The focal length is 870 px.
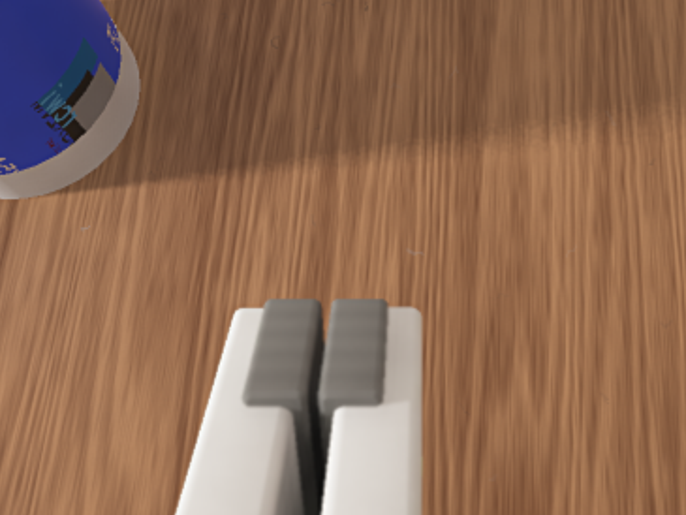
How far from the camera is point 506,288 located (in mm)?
220

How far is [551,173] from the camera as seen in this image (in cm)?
22.9

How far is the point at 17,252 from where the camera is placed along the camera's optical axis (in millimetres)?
242

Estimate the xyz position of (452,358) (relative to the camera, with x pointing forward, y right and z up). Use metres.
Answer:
(0.216, 0.027, -0.025)

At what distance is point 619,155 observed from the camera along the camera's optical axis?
0.228m

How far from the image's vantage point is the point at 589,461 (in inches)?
8.03

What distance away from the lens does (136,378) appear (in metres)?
0.226

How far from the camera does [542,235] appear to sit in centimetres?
22.4

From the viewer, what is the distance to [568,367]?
0.694 feet

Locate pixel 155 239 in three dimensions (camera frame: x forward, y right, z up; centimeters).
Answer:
(23.8, -4.9, 0.5)

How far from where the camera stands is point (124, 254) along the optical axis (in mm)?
238

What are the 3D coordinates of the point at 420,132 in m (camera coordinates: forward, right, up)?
(0.238, 0.021, 0.034)
